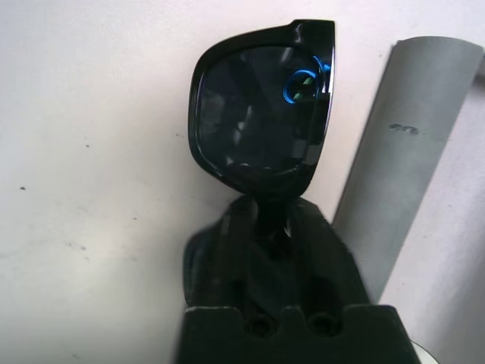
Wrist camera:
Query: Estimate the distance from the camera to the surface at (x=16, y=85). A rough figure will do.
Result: 105 mm
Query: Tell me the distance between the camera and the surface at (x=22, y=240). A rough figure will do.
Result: 122 mm
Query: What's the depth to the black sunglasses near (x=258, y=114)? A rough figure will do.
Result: 112 mm
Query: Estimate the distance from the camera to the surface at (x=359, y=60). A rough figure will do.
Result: 124 mm
